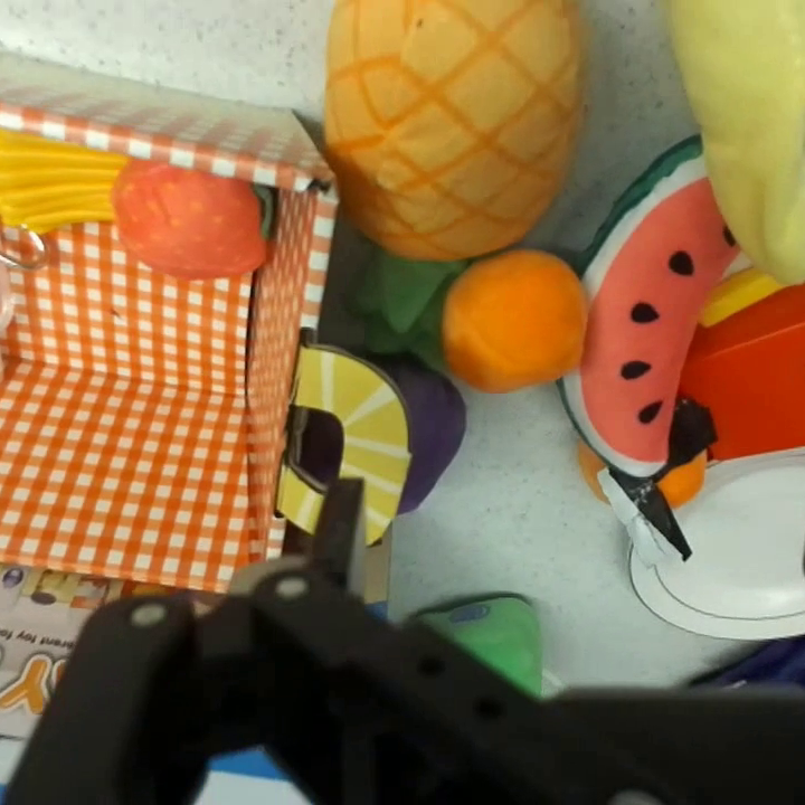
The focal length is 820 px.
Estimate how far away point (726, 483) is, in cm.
40.9
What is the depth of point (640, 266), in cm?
28.9
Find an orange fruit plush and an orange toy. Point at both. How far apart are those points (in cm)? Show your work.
Orange fruit plush: pixel (187, 210), depth ≈ 27.3 cm
Orange toy: pixel (783, 406), depth ≈ 34.4 cm
Gap in the image plane ≈ 23.9 cm
Depth gap = 34.4 - 27.3 = 7.1 cm
Straight-line distance = √(gap in the image plane² + depth gap²) = √(23.9² + 7.1²) = 24.9 cm
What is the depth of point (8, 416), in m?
0.344
